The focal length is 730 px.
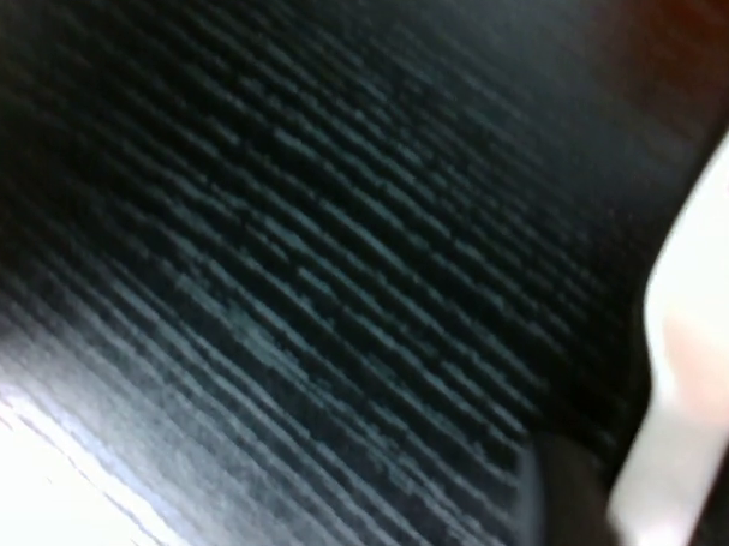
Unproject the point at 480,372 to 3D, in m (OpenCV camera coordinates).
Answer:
(0.020, 0.017, 0.124)

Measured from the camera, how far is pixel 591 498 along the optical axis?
9.2 centimetres

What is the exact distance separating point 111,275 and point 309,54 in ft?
0.18

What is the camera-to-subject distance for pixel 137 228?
0.13m

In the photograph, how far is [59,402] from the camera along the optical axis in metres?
0.14

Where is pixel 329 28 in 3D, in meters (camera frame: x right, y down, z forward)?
(-0.006, -0.041, 0.124)

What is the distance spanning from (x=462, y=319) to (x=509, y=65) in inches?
1.68

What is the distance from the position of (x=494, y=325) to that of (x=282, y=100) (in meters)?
0.05

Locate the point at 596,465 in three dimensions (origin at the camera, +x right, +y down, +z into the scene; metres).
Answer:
(0.038, 0.031, 0.119)

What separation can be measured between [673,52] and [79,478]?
128mm

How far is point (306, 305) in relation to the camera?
0.422 feet

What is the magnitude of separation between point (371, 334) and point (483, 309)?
0.065 feet

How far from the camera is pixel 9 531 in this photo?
142 mm

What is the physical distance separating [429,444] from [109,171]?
7.5 centimetres

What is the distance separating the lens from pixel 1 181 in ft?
0.45

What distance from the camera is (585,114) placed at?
11.9cm

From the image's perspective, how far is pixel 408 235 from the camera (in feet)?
0.41

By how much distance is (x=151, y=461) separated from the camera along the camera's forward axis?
0.446ft
